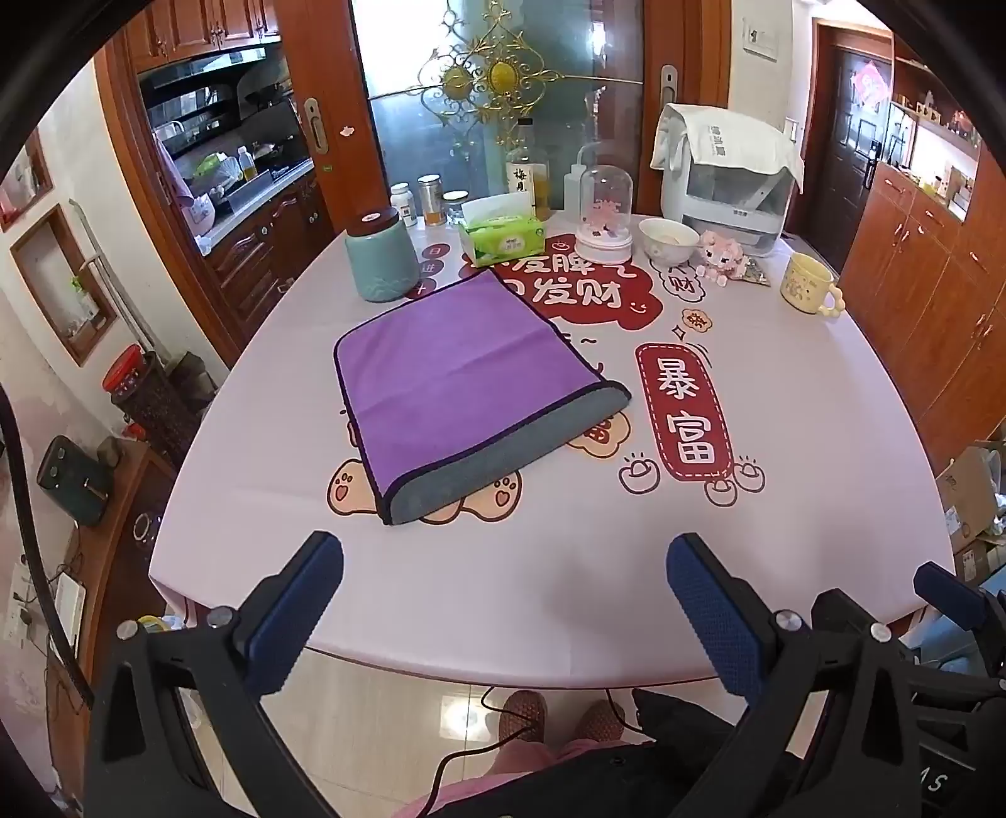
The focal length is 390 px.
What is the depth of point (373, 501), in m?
0.384
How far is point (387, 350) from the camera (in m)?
0.515
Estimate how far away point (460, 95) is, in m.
0.619
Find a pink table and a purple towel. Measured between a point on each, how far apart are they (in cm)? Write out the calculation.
Pink table: at (566, 566), depth ~ 33.2 cm
Purple towel: at (468, 372), depth ~ 47.8 cm
Difference across the image ~ 21.8 cm
Depth difference = 47.8 - 33.2 = 14.6 cm
Total distance = sqrt(difference across the image**2 + depth difference**2) = sqrt(21.8**2 + 14.6**2) = 26.2 cm
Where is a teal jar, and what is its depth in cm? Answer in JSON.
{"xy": [380, 254], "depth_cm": 53.0}
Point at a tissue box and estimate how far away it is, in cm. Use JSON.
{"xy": [499, 236], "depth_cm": 60.0}
